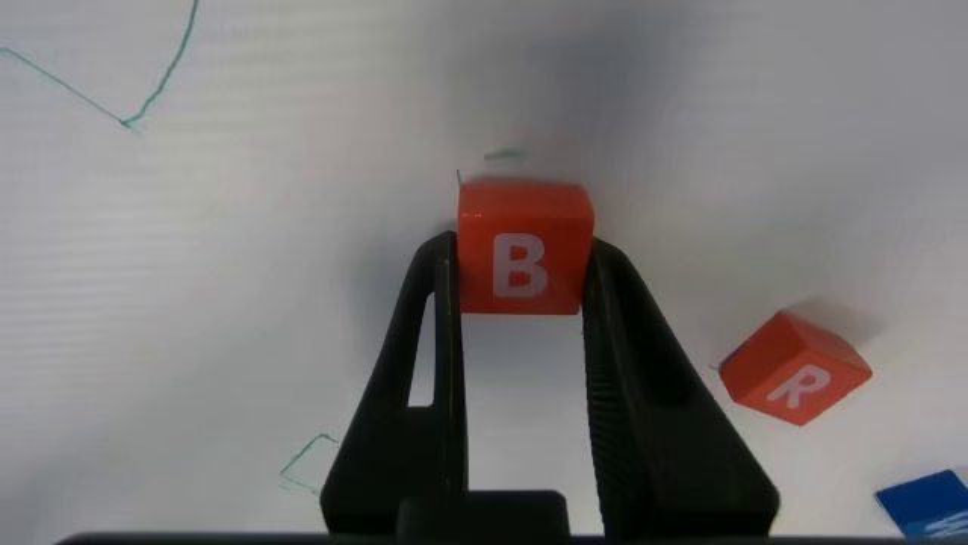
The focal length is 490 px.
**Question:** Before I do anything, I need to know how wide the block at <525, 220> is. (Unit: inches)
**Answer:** 1.2 inches

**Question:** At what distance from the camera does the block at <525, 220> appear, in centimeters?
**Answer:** 11.0 centimeters

